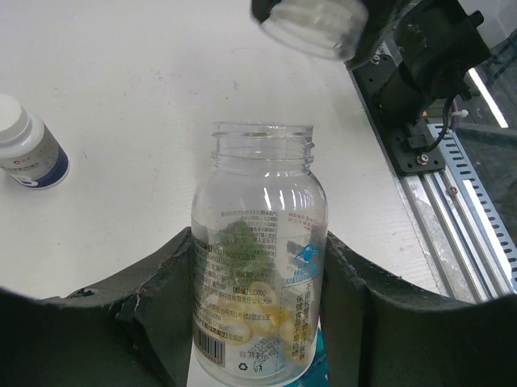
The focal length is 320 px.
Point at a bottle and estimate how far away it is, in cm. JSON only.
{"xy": [259, 205], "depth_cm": 9.8}
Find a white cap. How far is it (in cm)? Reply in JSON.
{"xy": [13, 114], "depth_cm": 24.2}
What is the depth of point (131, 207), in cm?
31.6
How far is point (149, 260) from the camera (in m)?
0.101
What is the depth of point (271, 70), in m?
0.424
